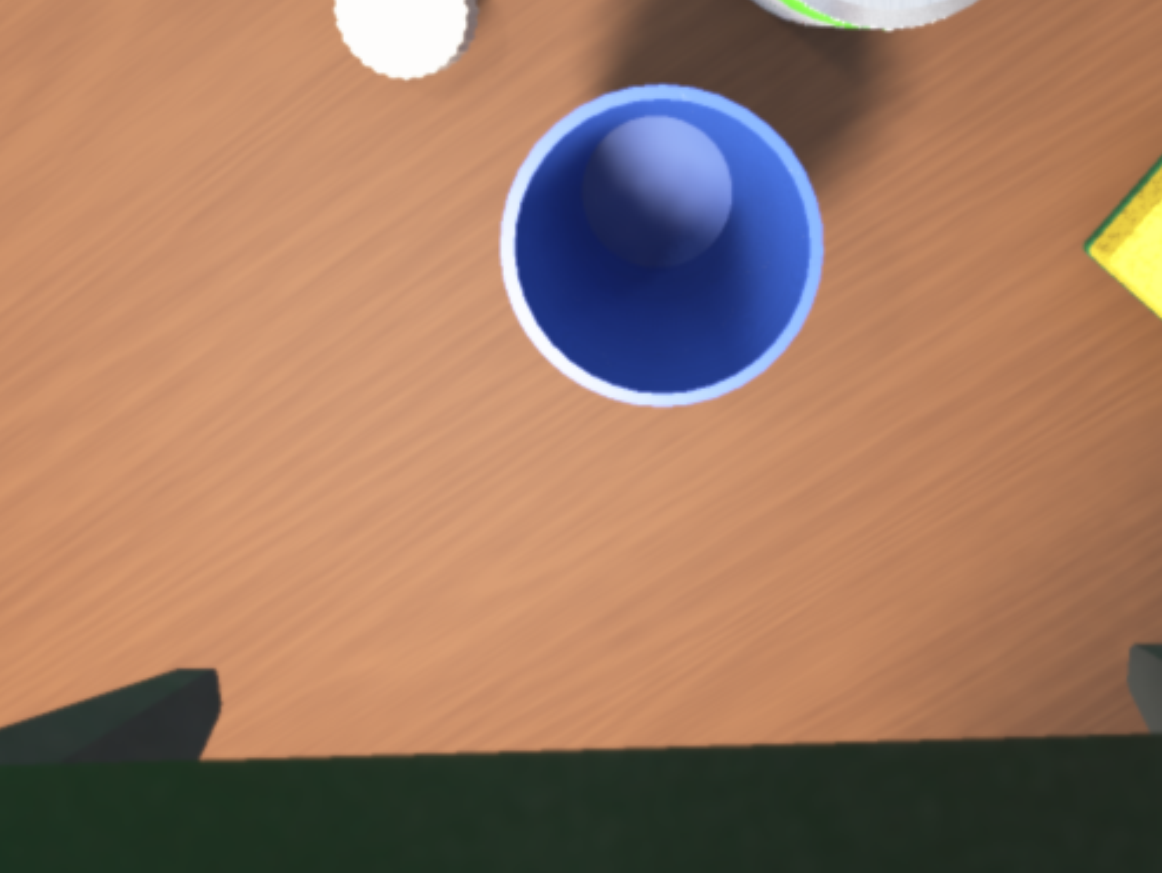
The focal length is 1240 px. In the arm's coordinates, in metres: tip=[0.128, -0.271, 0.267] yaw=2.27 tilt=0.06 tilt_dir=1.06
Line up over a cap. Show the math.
Cap: at (405, 10)
Where the gripper would land: (651, 212)
Offset right in the picture ≈ -0.067 m
Offset up in the picture ≈ 0.060 m
Picture right, in the arm's axes = (cos(yaw), sin(yaw)) = (cos(2.27), sin(2.27)) = (-0.644, 0.765)
Picture up, in the arm's axes = (-sin(yaw), cos(yaw)) = (-0.765, -0.644)
Move = offset right × picture right + offset up × picture up = -0.067 × (-0.644, 0.765) + 0.060 × (-0.765, -0.644) = (-0.003, -0.090) m
Goal = tip + move = (0.128, -0.271) + (-0.003, -0.090) = (0.125, -0.361) m
Length of the move = √((-0.003)² + (-0.090)²) = 0.090 m
Already lined up (within 0.02 m)? 0.090 ≥ 0.02, so no
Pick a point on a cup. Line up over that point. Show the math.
Cup: at (662, 245)
Where the gripper would land: (651, 212)
Offset right in the picture ≈ 0.004 m
Offset up in the picture ≈ -0.011 m
Picture right, in the arm's axes = (cos(yaw), sin(yaw)) = (cos(2.27), sin(2.27)) = (-0.644, 0.765)
Picture up, in the arm's axes = (-sin(yaw), cos(yaw)) = (-0.765, -0.644)
Move = offset right × picture right + offset up × picture up = 0.004 × (-0.644, 0.765) + (-0.011) × (-0.765, -0.644) = (0.006, 0.010) m
Goal = tip + move = (0.128, -0.271) + (0.006, 0.010) = (0.134, -0.261) m
Length of the move = √(0.006² + 0.010²) = 0.012 m
Already lined up (within 0.02 m)? 0.012 < 0.02, so yes
